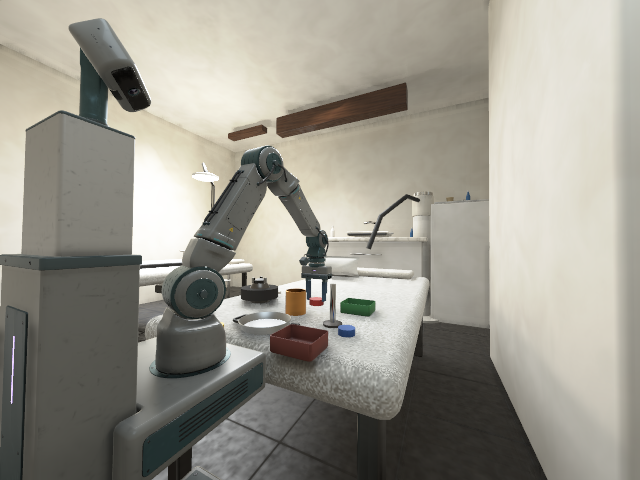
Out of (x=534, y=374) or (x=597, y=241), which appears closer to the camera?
(x=597, y=241)

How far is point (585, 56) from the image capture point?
743 millimetres

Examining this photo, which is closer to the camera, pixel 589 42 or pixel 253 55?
pixel 589 42

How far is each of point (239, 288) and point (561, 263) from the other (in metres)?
5.349

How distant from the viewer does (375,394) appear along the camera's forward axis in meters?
0.540

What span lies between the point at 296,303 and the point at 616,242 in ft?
3.158

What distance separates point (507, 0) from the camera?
1.583 m

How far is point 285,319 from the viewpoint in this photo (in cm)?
89.3

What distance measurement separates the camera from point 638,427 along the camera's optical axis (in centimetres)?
58.2

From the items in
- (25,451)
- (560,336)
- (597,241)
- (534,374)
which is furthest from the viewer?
(534,374)

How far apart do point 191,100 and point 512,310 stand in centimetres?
462.2

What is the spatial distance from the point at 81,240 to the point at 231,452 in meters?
1.295

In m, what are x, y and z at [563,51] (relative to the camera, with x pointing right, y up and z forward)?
(0.882, 0.682, 0.874)

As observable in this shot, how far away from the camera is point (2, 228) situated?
2.685 metres

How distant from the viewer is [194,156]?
4.796 meters

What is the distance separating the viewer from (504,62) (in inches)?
65.19

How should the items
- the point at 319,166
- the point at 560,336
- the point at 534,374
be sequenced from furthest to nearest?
1. the point at 319,166
2. the point at 534,374
3. the point at 560,336

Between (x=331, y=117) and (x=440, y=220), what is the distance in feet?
6.859

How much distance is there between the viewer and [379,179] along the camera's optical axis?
13.847ft

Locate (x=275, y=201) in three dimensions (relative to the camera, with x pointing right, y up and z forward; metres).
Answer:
(-0.958, 0.829, 5.197)

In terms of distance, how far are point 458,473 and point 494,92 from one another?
252.0 centimetres

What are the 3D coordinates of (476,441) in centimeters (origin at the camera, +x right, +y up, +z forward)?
(79.5, -102.3, 122.5)

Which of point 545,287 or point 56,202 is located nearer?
point 56,202
